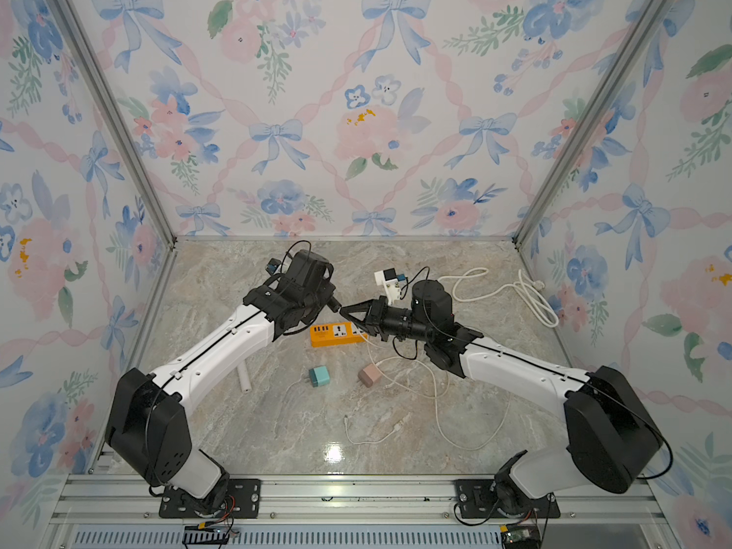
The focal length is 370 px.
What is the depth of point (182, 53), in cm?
83.3
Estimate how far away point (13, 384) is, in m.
0.632
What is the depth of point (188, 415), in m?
0.447
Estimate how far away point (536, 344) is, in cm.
99.2
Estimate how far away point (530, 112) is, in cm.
93.2
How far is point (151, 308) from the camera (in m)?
1.101
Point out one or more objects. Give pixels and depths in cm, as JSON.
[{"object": "teal charger adapter", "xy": [319, 376], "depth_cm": 90.4}, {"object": "pink charger adapter", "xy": [368, 376], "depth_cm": 90.6}, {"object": "orange power strip", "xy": [339, 334], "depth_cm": 97.3}, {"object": "aluminium base rail", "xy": [426, 502], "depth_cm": 76.7}]
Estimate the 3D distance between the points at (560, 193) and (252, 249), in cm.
94.8
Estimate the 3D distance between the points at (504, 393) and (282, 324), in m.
0.636
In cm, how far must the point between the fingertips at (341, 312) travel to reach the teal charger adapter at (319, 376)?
20.8
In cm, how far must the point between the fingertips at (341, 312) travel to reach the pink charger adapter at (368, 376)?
21.8
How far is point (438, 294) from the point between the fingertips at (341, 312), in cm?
22.3
